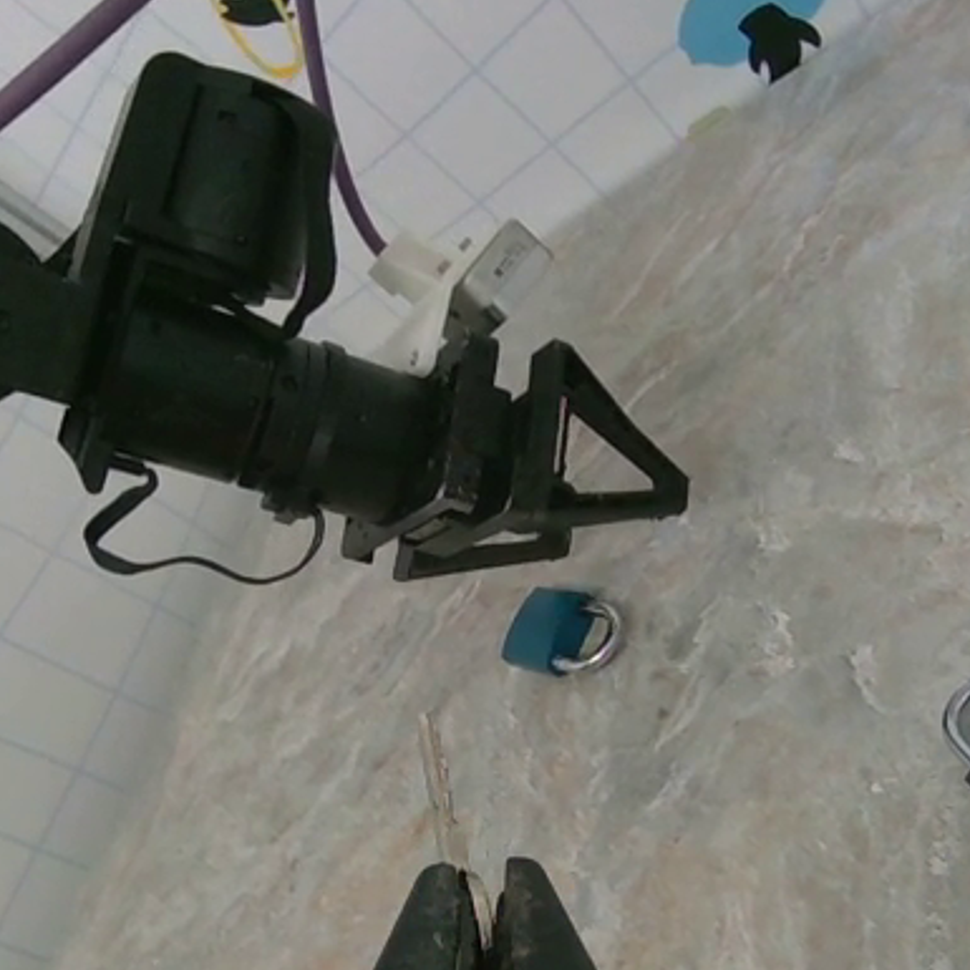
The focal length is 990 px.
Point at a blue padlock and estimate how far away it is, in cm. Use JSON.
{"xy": [550, 631], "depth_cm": 41.4}
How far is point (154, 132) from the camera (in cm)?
30.0
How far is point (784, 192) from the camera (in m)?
0.481
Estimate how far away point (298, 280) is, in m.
0.334
